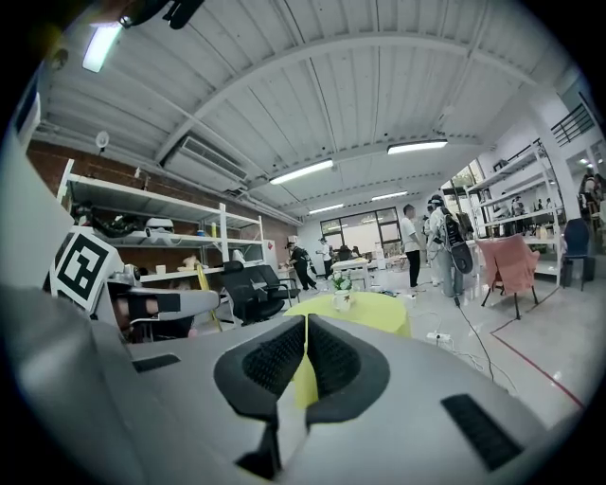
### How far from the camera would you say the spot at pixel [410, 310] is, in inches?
Estimated at 71.5 in.

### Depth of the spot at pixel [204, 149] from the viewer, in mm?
Somewhere near 1699 mm.

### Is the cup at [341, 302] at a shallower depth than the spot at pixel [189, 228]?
Yes

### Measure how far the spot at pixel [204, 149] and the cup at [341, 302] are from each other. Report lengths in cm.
roughly 266.5 cm

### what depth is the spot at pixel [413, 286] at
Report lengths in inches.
The depth is 98.7 in.

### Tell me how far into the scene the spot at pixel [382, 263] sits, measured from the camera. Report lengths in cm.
Maybe 545.0 cm.

